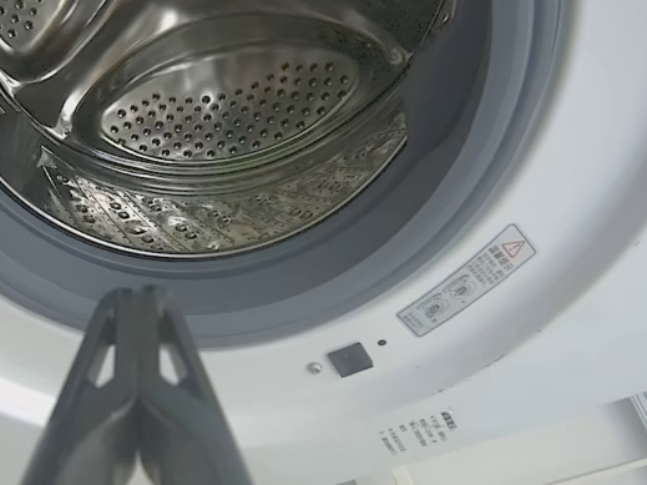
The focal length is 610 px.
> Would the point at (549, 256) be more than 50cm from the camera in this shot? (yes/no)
No
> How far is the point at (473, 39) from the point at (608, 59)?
5.8cm
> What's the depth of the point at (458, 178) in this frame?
34.2cm
